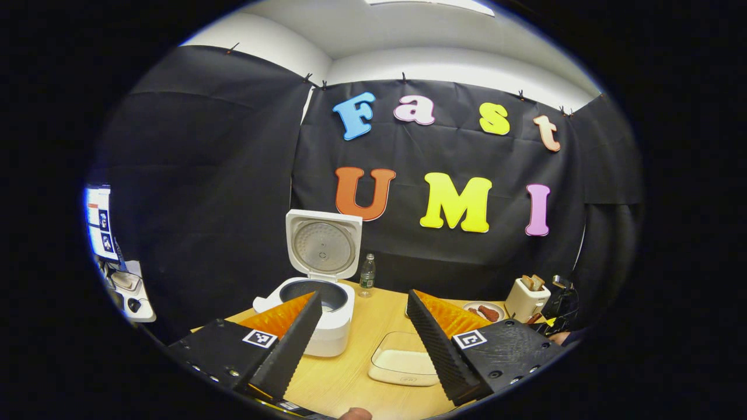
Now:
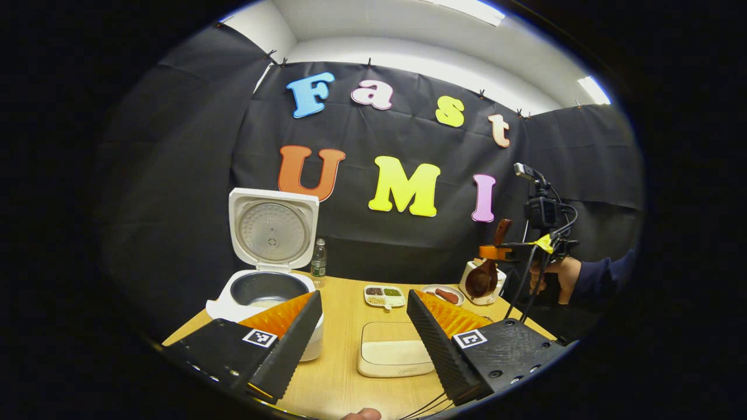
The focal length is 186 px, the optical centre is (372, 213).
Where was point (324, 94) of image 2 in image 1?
[369, 115]
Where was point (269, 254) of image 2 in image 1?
[319, 265]
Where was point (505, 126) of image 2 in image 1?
[552, 127]
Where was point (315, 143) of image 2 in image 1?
[367, 163]
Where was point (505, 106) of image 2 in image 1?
[547, 105]
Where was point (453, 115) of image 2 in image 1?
[498, 122]
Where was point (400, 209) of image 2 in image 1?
[451, 225]
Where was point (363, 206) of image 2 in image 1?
[415, 224]
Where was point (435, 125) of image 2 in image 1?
[482, 135]
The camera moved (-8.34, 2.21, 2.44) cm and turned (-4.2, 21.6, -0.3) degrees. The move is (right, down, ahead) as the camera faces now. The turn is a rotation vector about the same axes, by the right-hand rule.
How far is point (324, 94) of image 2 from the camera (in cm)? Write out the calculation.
Same point in image 1: (369, 115)
Lens distortion: too large to triangulate
Depth by eye ≈ 73.6 cm
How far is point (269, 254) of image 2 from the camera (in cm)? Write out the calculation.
Same point in image 1: (319, 265)
Lens distortion: too large to triangulate
Depth by eye ≈ 43.0 cm
